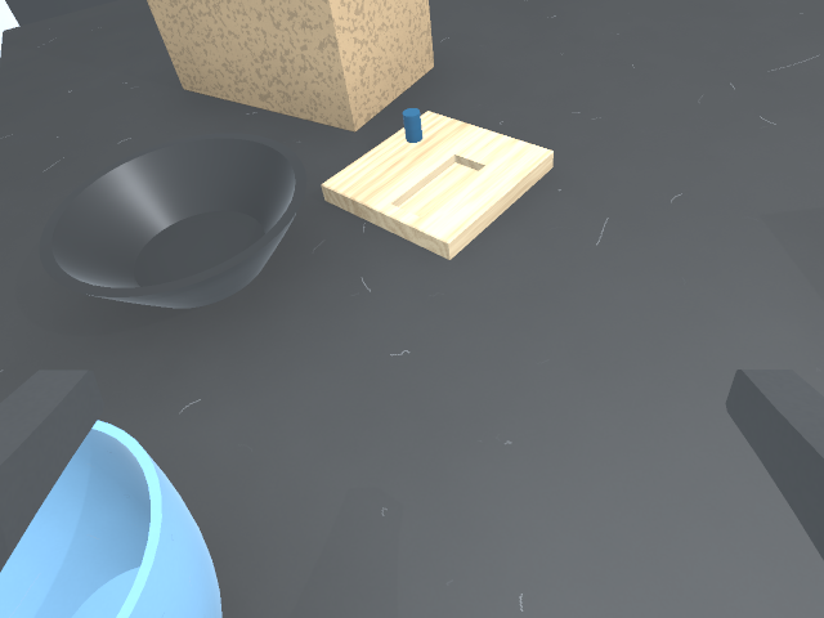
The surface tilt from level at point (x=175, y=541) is 89 deg.
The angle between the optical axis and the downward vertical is 44 deg.
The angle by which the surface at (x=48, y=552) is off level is 79 deg.
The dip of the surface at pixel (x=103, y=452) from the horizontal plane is 88 deg.
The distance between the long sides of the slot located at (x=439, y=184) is 0.6 in.
